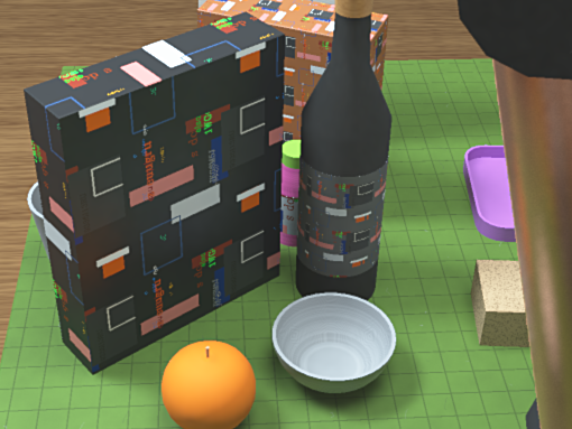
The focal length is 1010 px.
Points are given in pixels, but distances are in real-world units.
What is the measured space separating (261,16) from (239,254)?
0.226 m

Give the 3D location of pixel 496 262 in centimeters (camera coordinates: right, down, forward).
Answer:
(19.1, 4.4, 92.4)

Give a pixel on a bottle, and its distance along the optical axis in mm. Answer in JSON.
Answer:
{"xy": [343, 160], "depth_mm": 830}

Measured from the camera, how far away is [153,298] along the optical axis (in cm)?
86.3

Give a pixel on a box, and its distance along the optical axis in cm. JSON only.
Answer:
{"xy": [499, 304], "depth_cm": 88.0}

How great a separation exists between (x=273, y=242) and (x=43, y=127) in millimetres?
275

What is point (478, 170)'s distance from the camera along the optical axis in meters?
1.108

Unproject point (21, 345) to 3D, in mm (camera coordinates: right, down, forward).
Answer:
(-231, 115, 888)

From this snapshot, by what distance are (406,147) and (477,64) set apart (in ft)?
0.733

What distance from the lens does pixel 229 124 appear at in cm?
81.9

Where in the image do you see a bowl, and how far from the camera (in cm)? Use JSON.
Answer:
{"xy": [333, 342], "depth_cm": 89.3}

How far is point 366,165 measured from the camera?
32.96 inches

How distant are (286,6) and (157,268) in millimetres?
292

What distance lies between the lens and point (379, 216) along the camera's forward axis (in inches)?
35.06

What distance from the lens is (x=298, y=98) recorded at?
3.193 ft

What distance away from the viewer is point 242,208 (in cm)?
88.2

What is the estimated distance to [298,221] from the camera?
0.906m
